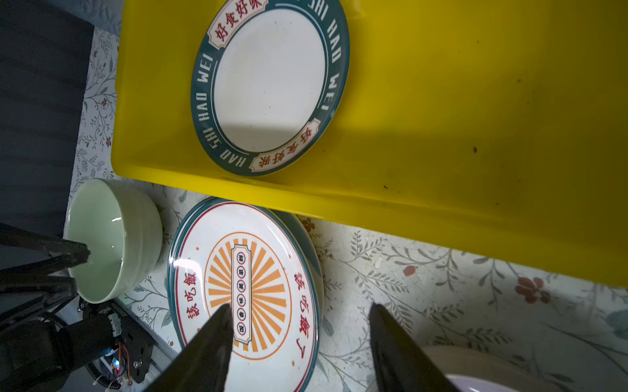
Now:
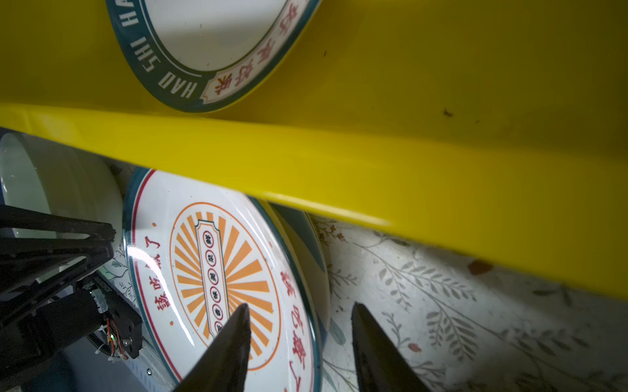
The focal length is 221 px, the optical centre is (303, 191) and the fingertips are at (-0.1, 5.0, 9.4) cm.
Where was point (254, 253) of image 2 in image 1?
[275, 265]
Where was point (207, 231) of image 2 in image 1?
[241, 252]
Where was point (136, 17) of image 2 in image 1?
[208, 116]
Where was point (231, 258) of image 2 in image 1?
[257, 270]
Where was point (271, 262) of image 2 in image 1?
[288, 269]
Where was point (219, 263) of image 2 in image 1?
[248, 275]
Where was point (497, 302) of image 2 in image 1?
[419, 292]
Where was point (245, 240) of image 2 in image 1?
[270, 257]
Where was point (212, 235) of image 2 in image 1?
[244, 255]
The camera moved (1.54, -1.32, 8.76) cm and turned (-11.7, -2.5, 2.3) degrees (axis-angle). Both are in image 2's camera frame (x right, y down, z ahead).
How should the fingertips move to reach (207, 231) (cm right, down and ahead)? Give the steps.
Same point in image 1: (241, 252)
Lens distortion: small
With the camera's turn undone = (241, 252) rotated by (11.7, 2.5, -2.3) degrees = (255, 207)
Disparity in x = 255 − 207 = 48 px
Pixels from centre = 255 − 303 = -48 px
Depth = (focal length × move right − pixels from centre × move ahead) ÷ disparity = (221 × 1.54 − (-48) × 8.76) ÷ 48 = (340.34 − (-420.48)) ÷ 48 = 760.82 ÷ 48 = 15.9 cm
Right of the camera ≈ -6.9 cm
Down from the camera ≈ 2.7 cm
From the fingertips = (right, down, depth) − fingertips = (-6.9, 2.7, 15.9) − (-0.1, 5.0, 9.4) = (-6.8, -2.3, 6.5) cm
Would the fingertips close on that exact spot? no
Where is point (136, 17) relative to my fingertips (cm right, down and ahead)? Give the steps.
Same point in image 1: (208, 116)
Lens distortion: small
With the camera's turn undone = (208, 116) rotated by (11.7, 2.5, -2.3) degrees = (207, 67)
Disparity in x = 207 − 136 = 71 px
Pixels from centre = 207 − 303 = -96 px
Depth = (focal length × move right − pixels from centre × move ahead) ÷ disparity = (221 × 1.54 − (-96) × 8.76) ÷ 71 = (340.34 − (-840.96)) ÷ 71 = 1181.3 ÷ 71 = 16.6 cm
Right of the camera ≈ -12.6 cm
Down from the camera ≈ -12.3 cm
From the fingertips = (right, down, depth) − fingertips = (-12.6, -12.3, 16.6) − (-0.1, 5.0, 9.4) = (-12.5, -17.3, 7.2) cm
Would the fingertips close on that exact spot? no
